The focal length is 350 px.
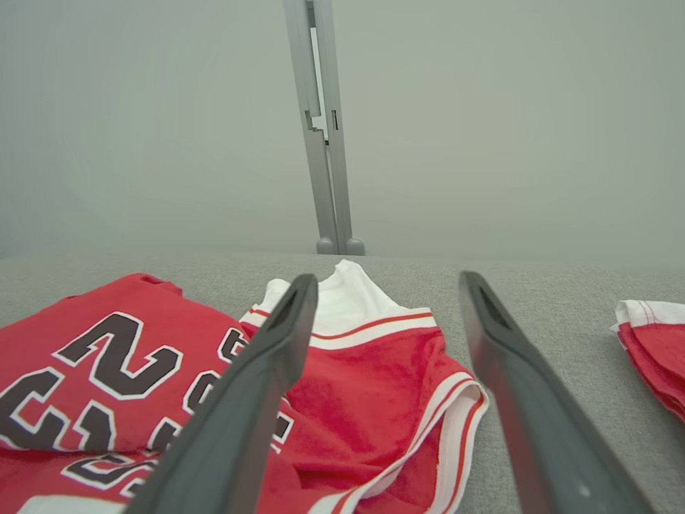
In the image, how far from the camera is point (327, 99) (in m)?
0.65

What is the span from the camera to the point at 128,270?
44.6 centimetres

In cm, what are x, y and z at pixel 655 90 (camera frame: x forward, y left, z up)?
(51.7, -51.0, 27.4)

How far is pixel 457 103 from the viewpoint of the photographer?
59.8cm

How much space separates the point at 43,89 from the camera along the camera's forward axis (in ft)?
2.50

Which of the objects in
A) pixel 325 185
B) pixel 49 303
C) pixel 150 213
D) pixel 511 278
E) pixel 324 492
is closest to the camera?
pixel 324 492

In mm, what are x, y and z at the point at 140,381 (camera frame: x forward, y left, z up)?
(206, 113, -70)

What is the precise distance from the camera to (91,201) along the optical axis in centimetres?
88.0

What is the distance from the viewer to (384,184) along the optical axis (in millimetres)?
700

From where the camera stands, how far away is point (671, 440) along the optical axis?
18.5cm

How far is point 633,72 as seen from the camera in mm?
514

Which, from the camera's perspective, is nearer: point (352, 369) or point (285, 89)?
point (352, 369)

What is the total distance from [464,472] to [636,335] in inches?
6.32

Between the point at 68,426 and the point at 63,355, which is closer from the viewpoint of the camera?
the point at 68,426

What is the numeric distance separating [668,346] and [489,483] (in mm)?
153

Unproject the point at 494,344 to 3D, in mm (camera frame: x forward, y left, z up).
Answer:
(78, -35, -20)

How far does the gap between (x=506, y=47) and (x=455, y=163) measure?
20.3 cm

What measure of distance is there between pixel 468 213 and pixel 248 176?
45.9cm

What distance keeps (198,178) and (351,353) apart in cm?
66.1

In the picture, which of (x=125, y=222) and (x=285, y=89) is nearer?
(x=285, y=89)

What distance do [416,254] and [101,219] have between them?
764 millimetres

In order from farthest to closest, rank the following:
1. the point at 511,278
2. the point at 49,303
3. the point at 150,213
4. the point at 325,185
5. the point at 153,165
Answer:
1. the point at 150,213
2. the point at 153,165
3. the point at 325,185
4. the point at 49,303
5. the point at 511,278

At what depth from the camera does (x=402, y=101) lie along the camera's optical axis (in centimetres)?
61.8
